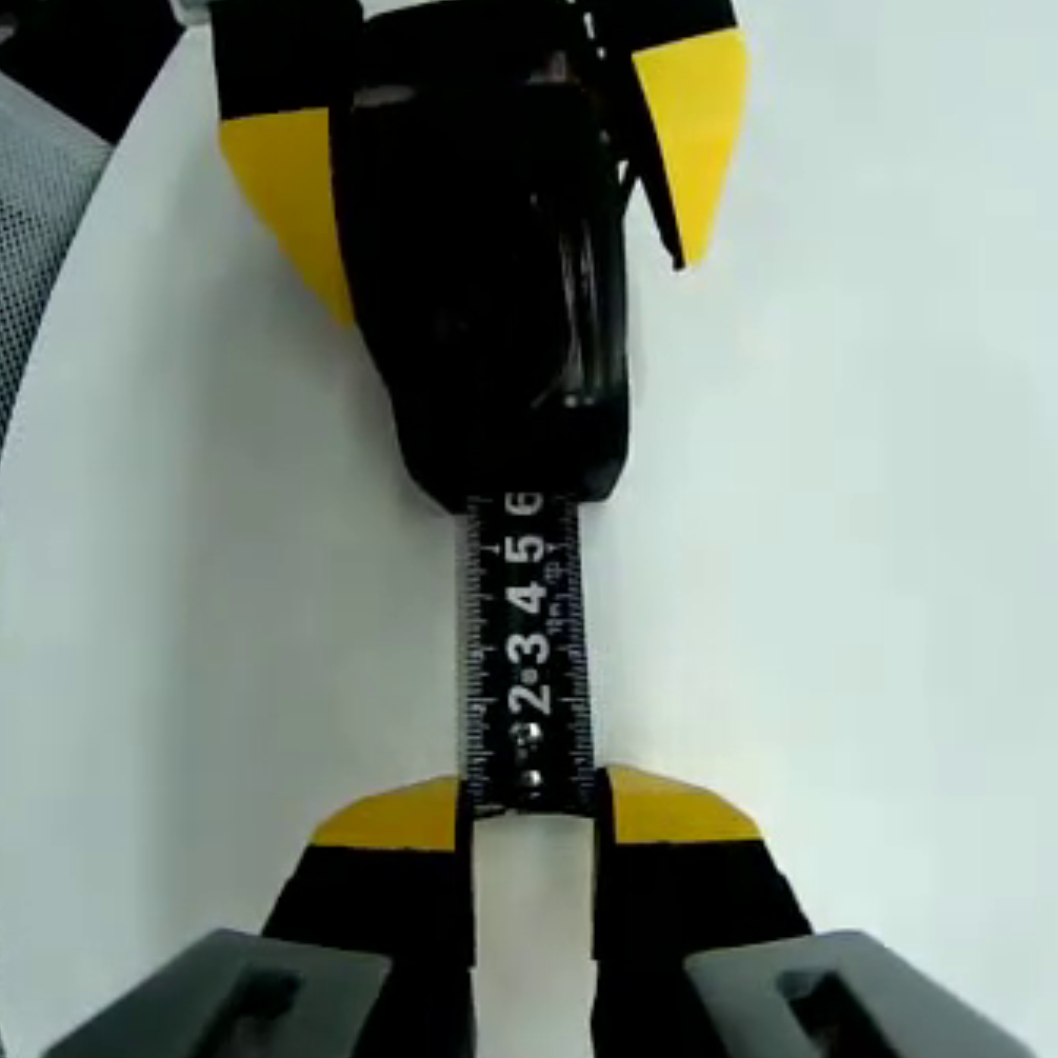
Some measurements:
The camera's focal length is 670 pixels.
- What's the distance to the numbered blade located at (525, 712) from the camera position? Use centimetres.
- The camera is 11.6 centimetres from the numbered blade located at (525, 712).
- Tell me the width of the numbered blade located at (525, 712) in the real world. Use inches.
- Approximately 0.9 inches.
